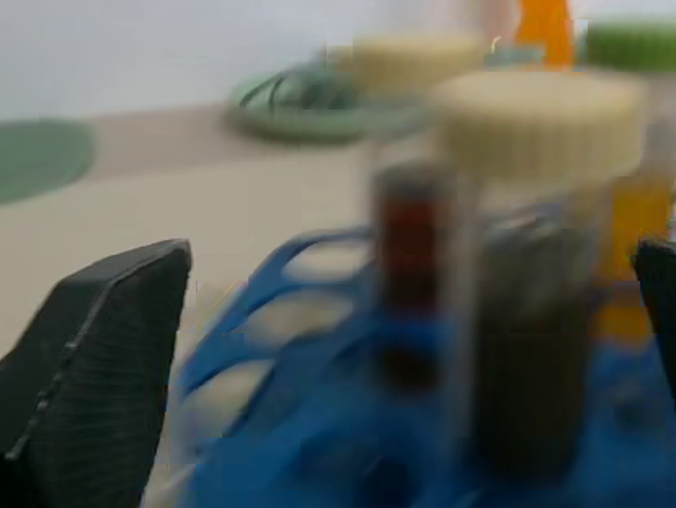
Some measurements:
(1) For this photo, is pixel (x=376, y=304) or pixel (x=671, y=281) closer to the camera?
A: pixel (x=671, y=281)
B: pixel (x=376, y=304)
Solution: A
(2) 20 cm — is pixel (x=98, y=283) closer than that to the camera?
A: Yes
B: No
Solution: A
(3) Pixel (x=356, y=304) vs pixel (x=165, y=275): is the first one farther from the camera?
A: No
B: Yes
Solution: B
